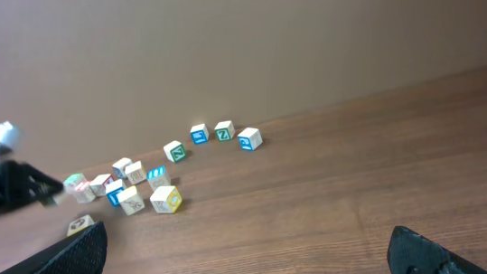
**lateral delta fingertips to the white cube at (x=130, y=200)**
I'd say 18.6 centimetres to the left.

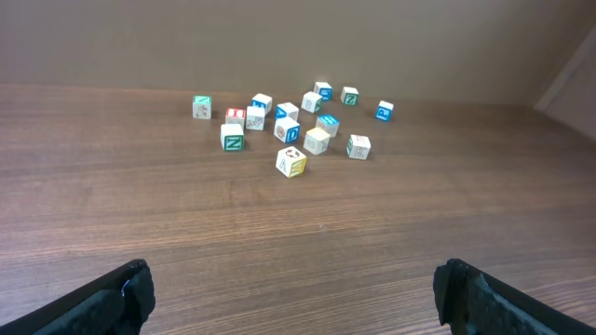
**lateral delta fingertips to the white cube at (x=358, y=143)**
I'd say 9.9 centimetres to the right.

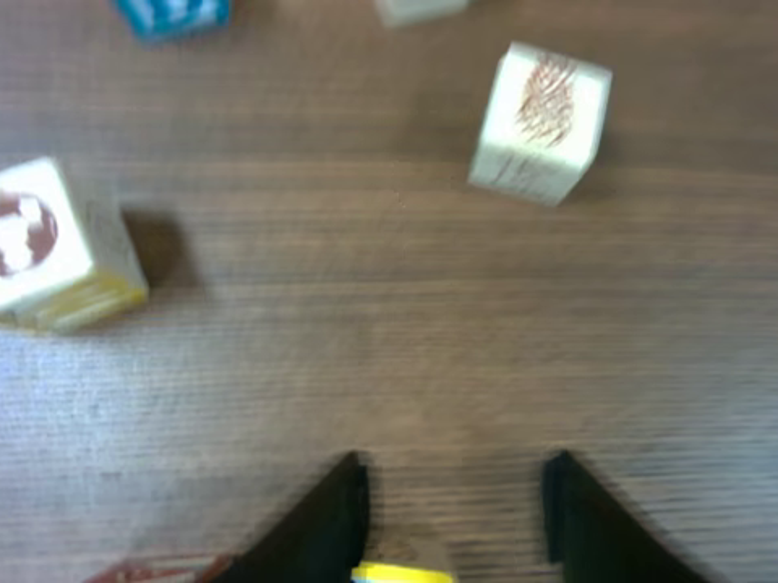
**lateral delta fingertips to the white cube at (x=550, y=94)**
I'd say 2.5 centimetres to the right.

